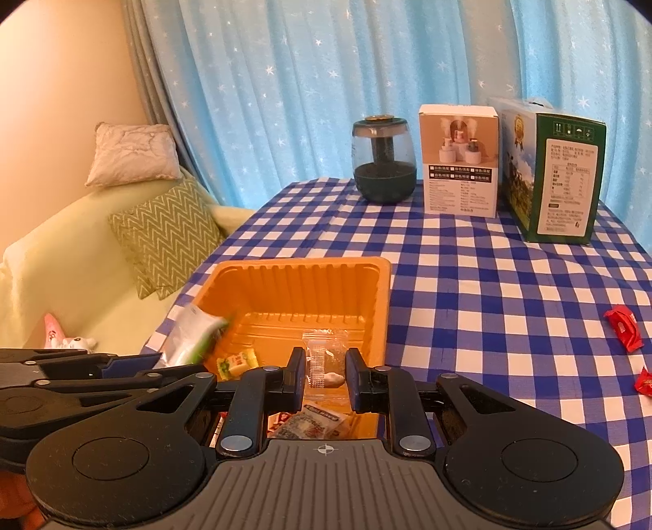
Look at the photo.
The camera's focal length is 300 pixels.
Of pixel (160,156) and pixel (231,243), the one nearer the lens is pixel (231,243).
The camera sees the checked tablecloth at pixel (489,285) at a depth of 0.348 m.
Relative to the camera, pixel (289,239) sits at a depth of 0.526 m.
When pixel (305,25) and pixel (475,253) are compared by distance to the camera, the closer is pixel (475,253).
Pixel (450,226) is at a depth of 0.472 m.
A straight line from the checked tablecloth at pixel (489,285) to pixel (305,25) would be 0.859 m long.
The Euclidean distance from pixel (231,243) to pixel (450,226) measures 0.395 m.
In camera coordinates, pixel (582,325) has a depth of 0.262 m.
